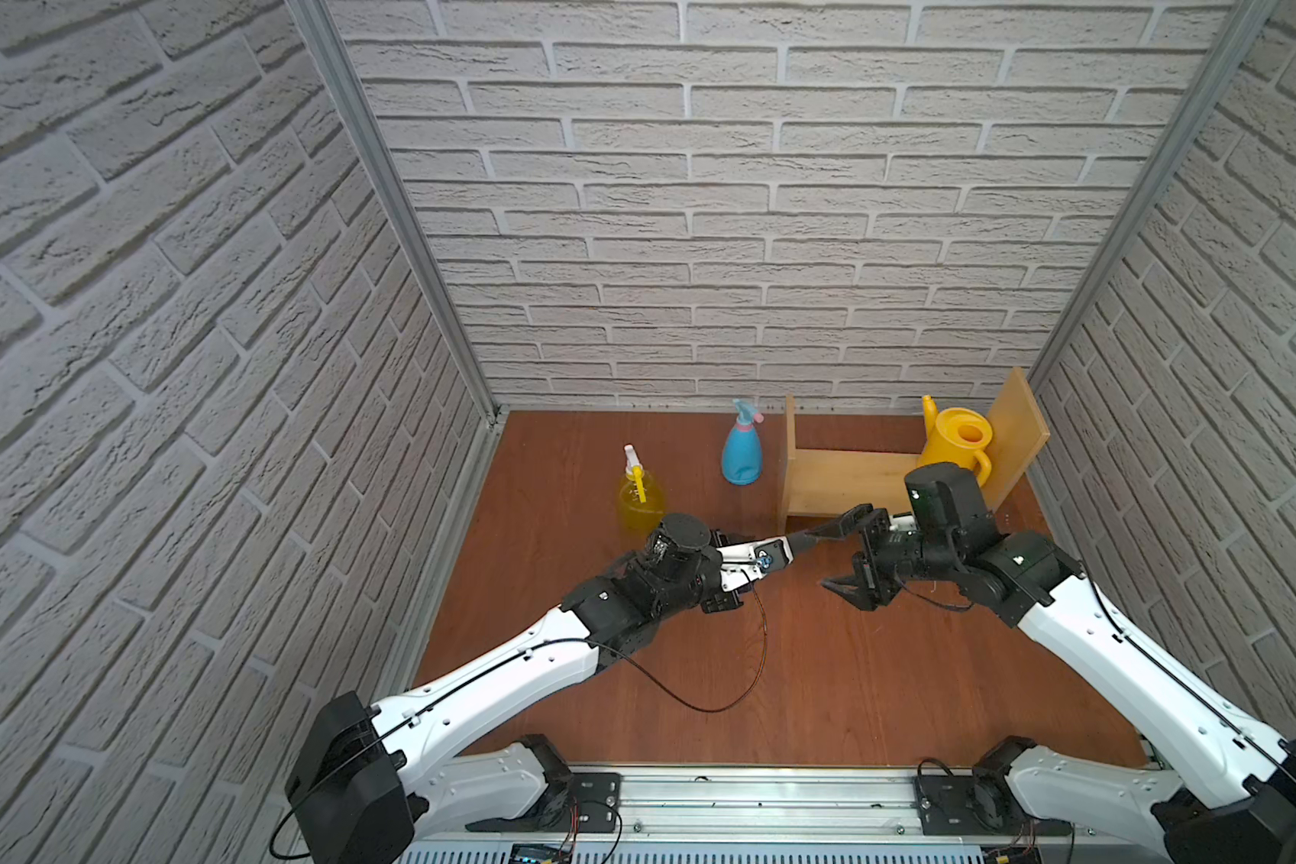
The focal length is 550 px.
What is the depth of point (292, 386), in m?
0.69
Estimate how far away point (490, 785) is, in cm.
56.2
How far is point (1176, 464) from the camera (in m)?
0.83
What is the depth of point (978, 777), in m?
0.69
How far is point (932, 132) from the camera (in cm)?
82.9
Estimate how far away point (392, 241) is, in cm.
91.6
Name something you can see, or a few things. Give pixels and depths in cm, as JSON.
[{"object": "small blue spray bottle", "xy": [741, 457], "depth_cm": 105.4}]
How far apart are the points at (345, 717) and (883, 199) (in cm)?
96.6
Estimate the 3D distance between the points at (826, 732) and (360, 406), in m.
0.85
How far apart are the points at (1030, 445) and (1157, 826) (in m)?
0.49
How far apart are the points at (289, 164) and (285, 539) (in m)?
0.47
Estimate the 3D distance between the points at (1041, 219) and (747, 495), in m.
0.70
